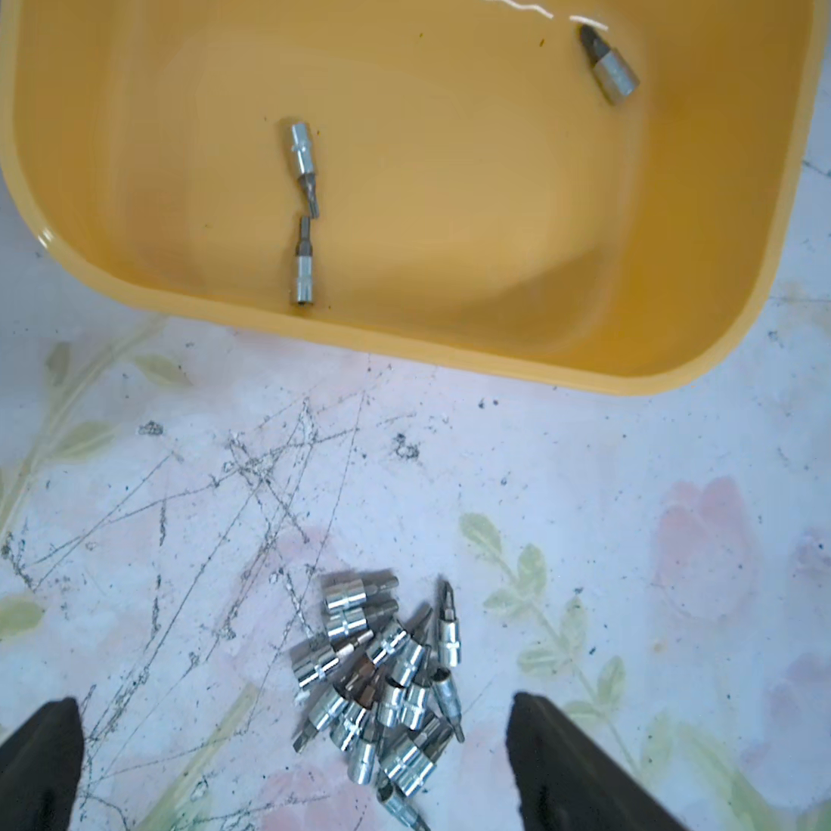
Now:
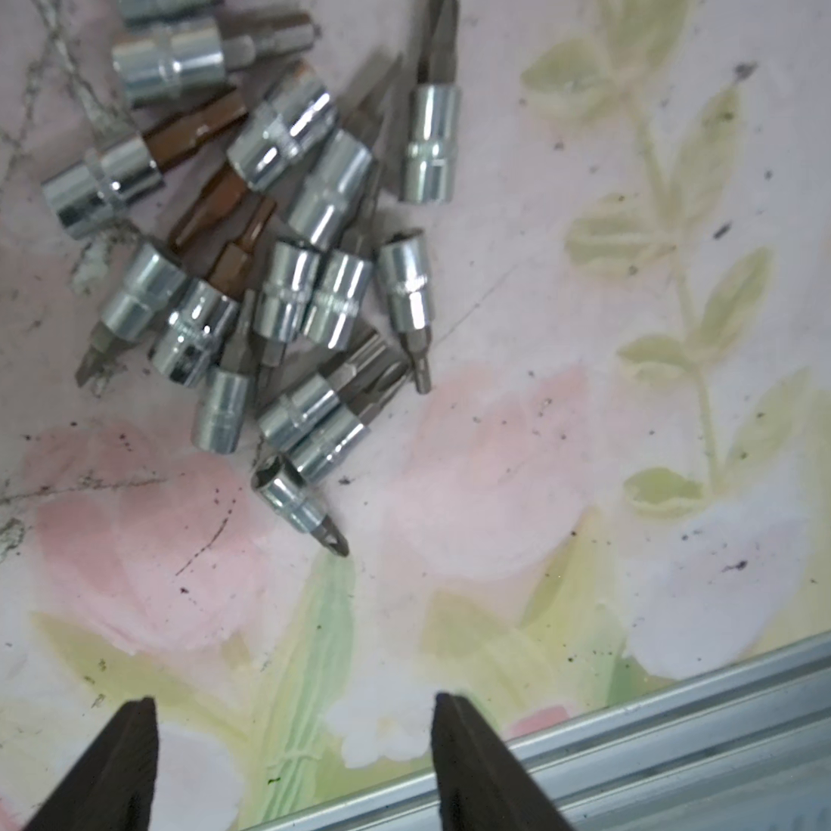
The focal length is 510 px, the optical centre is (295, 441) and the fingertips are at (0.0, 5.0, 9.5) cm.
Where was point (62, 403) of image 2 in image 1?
[282, 758]
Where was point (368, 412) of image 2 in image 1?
[435, 755]
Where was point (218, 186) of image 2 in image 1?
[362, 665]
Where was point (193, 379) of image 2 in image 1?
[351, 748]
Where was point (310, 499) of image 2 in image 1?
[409, 806]
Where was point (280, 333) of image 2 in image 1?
[389, 722]
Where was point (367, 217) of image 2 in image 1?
[424, 668]
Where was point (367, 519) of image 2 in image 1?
[440, 813]
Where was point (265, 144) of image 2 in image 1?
[380, 649]
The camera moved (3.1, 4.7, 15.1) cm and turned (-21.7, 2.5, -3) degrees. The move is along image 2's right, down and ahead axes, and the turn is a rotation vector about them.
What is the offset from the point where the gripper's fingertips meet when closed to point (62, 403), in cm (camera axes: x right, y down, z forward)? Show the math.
Match in image 1: (282, 758)
Lens distortion: small
Corrected for the turn = (282, 758) rotated by (21.7, -2.5, 3) degrees = (253, 531)
Disparity in x = 253 - 62 = 191 px
Pixels from centre = 253 - 295 = -42 px
Depth = (focal length * move right - pixels from centre * move ahead) / disparity = (510 * 3.1 - (-42) * 15.1) / 191 = (1581 - (-634.2)) / 191 = 2215.2 / 191 = 11.6 cm
Right of the camera = (x - centre x) * depth / focal length = (62 - 295) * 11.6 / 510 = -5.3 cm
Down from the camera = (y - centre y) * depth / focal length = (403 - 441) * 11.6 / 510 = -0.9 cm
Offset = (right, down, depth) - fingertips = (-5.3, -0.9, 11.6) - (0.0, 5.0, 9.5) = (-5.3, -5.9, 2.1) cm
Would the fingertips close on that exact spot? no
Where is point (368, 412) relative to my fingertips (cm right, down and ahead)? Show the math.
Match in image 1: (435, 755)
Lens distortion: small, but non-square pixels can throw off triangulation
Depth ~ 11.5 cm
Right of the camera = (x - centre x) * depth / focal length = (368 - 295) * 11.5 / 510 = 1.6 cm
Down from the camera = (y - centre y) * depth / focal length = (412 - 441) * 11.5 / 510 = -0.7 cm
Offset = (right, down, depth) - fingertips = (1.6, -0.7, 11.5) - (0.0, 5.0, 9.5) = (1.6, -5.7, 2.0) cm
Would the fingertips close on that exact spot? no
